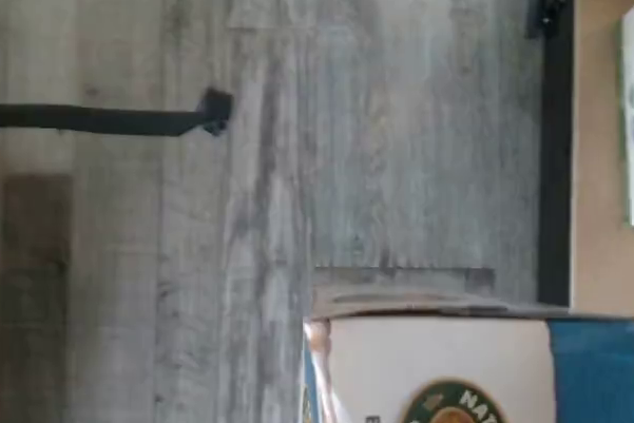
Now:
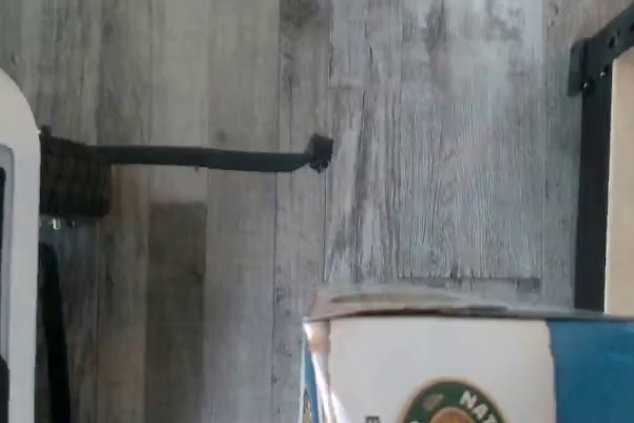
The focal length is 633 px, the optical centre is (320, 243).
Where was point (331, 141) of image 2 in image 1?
[230, 97]
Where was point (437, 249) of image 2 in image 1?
[362, 232]
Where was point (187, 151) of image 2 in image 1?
[49, 110]
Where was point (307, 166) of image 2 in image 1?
[200, 128]
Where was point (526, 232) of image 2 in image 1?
[475, 211]
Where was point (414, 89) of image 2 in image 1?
[333, 30]
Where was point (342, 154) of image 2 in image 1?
[243, 113]
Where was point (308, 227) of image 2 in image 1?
[201, 205]
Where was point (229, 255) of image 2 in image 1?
[101, 241]
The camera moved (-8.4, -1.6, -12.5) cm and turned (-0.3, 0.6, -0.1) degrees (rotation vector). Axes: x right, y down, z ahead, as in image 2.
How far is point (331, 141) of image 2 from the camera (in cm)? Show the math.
Match in image 1: (230, 97)
Lens distortion: small
Corrected for the turn = (230, 97) rotated by (0.3, -0.6, 0.1) degrees = (223, 93)
Disparity in x = 223 − 331 = -108 px
Pixels from centre = 223 − 320 = -97 px
Depth = (focal length × move right − pixels from centre × move ahead) / disparity = (633 × (-8.4) − (-97) × (-12.5)) / (-108) = (-5317.2 − 1212.5) / (-108) = -6529.7 / (-108) = 60.5 cm
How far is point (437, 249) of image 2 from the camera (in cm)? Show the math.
Match in image 1: (362, 232)
Lens distortion: small
Corrected for the turn = (362, 232) rotated by (0.3, -0.6, 0.1) degrees = (355, 229)
Disparity in x = 355 − 437 = -82 px
Pixels from centre = 355 − 320 = 35 px
Depth = (focal length × move right − pixels from centre × move ahead) / disparity = (633 × (-8.4) − 35 × (-12.5)) / (-82) = (-5317.2 − (-437.5)) / (-82) = -4879.7 / (-82) = 59.5 cm
